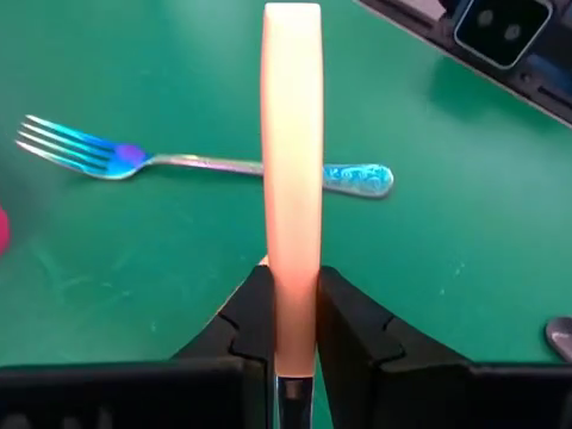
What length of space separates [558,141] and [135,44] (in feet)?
0.908

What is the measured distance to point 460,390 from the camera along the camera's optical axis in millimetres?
42

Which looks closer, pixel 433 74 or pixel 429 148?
pixel 429 148

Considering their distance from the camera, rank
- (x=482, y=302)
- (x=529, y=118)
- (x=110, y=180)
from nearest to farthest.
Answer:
1. (x=482, y=302)
2. (x=110, y=180)
3. (x=529, y=118)

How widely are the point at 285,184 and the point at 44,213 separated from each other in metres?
0.172

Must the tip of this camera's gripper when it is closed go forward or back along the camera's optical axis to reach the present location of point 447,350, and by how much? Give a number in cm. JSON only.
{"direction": "back", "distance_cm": 4.5}

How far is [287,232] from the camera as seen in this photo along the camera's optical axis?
0.095 metres

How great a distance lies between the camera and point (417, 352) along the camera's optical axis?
0.204ft

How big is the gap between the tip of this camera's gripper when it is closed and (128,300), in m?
0.112

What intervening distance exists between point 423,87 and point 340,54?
59mm

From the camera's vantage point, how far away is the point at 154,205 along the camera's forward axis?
0.208m

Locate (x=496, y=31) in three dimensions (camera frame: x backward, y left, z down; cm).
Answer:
(-24.0, -12.6, -11.0)

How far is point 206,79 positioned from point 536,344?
0.233 metres

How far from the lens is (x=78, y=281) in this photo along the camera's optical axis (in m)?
0.188

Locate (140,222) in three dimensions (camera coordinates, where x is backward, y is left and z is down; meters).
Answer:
(-0.204, 0.079, 0.004)

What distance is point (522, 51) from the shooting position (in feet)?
0.784

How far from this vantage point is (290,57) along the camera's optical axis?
0.097 meters

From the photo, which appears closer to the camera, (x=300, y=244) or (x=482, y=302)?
(x=300, y=244)

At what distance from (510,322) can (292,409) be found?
0.139 meters

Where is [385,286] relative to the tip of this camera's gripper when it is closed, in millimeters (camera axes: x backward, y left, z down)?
(-83, -46, 15)

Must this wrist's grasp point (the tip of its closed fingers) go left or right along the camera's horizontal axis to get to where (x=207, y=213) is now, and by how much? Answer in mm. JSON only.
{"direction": "left", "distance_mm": 45}

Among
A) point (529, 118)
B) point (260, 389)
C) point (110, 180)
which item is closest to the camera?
point (260, 389)

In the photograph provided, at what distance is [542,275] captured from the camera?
19.9cm

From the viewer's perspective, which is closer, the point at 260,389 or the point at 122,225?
the point at 260,389

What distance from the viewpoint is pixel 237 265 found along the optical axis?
0.640 feet

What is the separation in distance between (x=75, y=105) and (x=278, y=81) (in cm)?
19.7

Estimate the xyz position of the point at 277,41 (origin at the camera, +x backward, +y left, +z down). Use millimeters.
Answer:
(-97, 2, -44)
